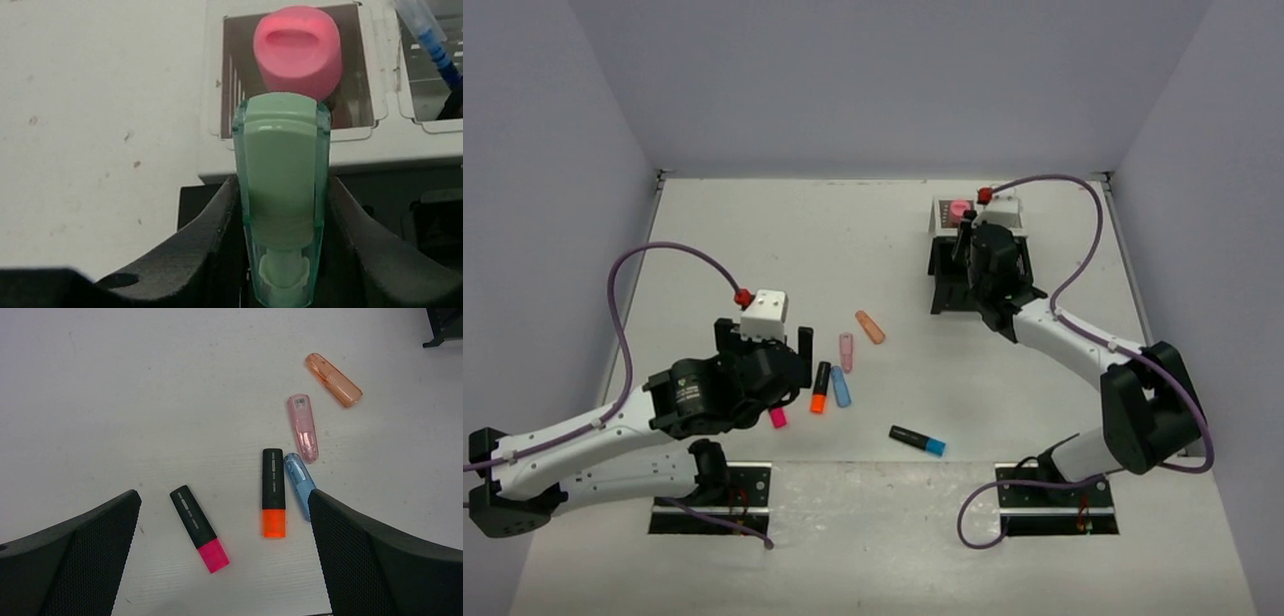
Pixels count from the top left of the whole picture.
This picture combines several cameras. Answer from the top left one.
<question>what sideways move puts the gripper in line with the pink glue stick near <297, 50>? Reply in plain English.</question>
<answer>Looks like 0.2 inches right.</answer>
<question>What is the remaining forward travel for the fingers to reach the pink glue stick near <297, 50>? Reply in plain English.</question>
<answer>Looks like 3.4 inches.</answer>
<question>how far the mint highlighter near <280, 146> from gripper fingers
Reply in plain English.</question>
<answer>The fingertips are 1.3 inches from the mint highlighter near <280, 146>.</answer>
